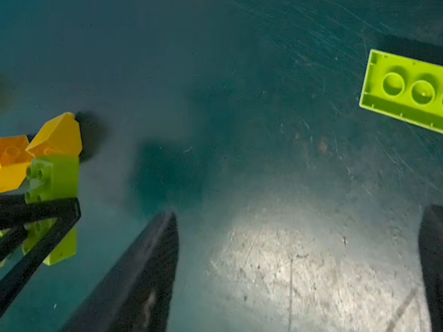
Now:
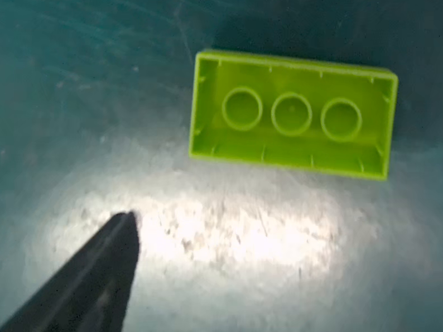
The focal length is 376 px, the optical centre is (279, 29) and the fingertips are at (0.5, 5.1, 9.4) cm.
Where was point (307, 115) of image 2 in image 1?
[431, 96]
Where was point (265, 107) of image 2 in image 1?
[406, 86]
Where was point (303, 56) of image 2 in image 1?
[434, 62]
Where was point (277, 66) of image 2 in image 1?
[415, 64]
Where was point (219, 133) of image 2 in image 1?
[377, 97]
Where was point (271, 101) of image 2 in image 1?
[410, 83]
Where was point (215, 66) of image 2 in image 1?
[380, 58]
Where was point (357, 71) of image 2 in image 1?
out of view
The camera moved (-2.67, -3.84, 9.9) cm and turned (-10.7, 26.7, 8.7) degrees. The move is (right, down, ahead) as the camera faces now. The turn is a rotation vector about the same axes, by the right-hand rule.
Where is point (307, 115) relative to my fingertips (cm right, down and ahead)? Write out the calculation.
Same point in image 1: (431, 96)
Lens distortion: small
With the camera's turn undone = (431, 96) rotated by (10.7, -26.7, -8.7) degrees = (250, 13)
Disparity in y = 13 - 115 = -102 px
Pixels from centre = 13 - 29 = -16 px
Depth = (focal length × move down - pixels from centre × move ahead) / disparity = (376 × (-3.84) - (-16) × 9.9) / (-102) = (-1443.84 - (-158.4)) / (-102) = -1285.44 / (-102) = 12.6 cm
Right of the camera ≈ 0.9 cm
Down from the camera ≈ 2.7 cm
From the fingertips = (right, down, depth) - fingertips = (0.9, 2.7, 12.6) - (0.5, 5.1, 9.4) = (0.4, -2.4, 3.2) cm
Would the fingertips close on that exact spot? no
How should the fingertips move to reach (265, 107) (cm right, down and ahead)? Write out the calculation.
Same point in image 1: (406, 86)
Lens distortion: small
With the camera's turn undone = (406, 86) rotated by (10.7, -26.7, -8.7) degrees = (227, 8)
Disparity in y = 8 - 107 = -99 px
Pixels from centre = 8 - 29 = -21 px
Depth = (focal length × move down - pixels from centre × move ahead) / disparity = (376 × (-3.84) - (-21) × 9.9) / (-99) = (-1443.84 - (-207.9)) / (-99) = -1235.94 / (-99) = 12.5 cm
Right of the camera ≈ -0.5 cm
Down from the camera ≈ 2.4 cm
From the fingertips = (right, down, depth) - fingertips = (-0.5, 2.4, 12.5) - (0.5, 5.1, 9.4) = (-1.0, -2.7, 3.1) cm
Would the fingertips close on that exact spot? no
